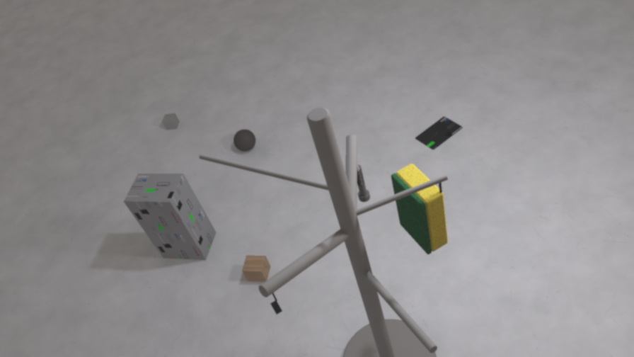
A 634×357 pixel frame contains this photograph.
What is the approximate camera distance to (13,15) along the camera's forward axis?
2.036 meters

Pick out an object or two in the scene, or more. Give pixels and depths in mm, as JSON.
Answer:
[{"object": "card", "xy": [439, 132], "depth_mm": 1211}, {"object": "box", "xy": [170, 215], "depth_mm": 1026}, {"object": "cube", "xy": [170, 121], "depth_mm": 1393}, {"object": "ball", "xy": [244, 140], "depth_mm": 1267}]

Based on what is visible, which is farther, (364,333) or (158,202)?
(158,202)

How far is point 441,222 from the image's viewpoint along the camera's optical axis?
67.2 centimetres

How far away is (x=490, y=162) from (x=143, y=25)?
116.5cm

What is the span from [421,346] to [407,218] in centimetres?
28.8

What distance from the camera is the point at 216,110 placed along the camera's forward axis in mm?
1424

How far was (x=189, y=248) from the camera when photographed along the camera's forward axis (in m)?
1.097

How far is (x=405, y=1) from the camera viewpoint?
1.565 m

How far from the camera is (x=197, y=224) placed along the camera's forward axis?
1.087 m

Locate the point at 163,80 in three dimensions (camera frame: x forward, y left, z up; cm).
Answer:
(156.3, 40.8, 26.0)

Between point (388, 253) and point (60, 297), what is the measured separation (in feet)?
2.080

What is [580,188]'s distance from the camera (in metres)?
1.045

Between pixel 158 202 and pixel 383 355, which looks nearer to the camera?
pixel 383 355

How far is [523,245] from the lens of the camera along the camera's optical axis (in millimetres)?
991

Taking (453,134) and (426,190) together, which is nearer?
(426,190)

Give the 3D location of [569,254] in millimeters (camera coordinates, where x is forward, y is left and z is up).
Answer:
(962, -412, -124)

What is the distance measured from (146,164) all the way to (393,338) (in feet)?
2.365
